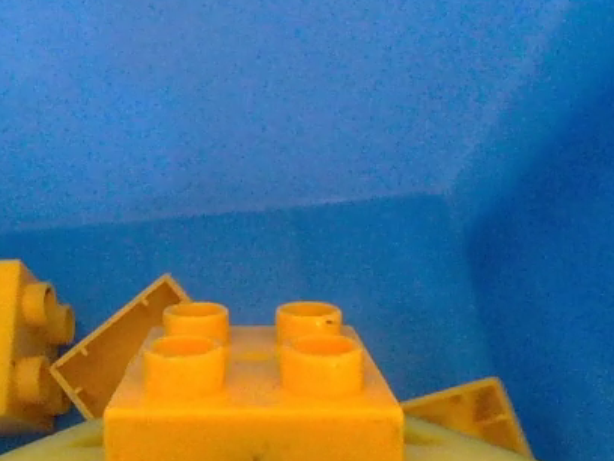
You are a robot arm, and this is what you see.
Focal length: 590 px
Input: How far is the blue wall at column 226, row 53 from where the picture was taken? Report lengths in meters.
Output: Approximately 0.103 m
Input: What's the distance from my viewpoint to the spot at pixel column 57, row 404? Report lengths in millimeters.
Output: Approximately 126 mm
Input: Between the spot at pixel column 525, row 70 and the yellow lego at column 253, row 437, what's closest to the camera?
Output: The yellow lego at column 253, row 437
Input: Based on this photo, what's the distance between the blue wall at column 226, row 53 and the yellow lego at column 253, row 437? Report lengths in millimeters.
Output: Approximately 71 mm
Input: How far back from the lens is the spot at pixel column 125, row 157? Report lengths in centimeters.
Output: Approximately 12.8 cm
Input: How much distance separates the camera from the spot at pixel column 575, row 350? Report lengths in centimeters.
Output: Approximately 11.8 cm
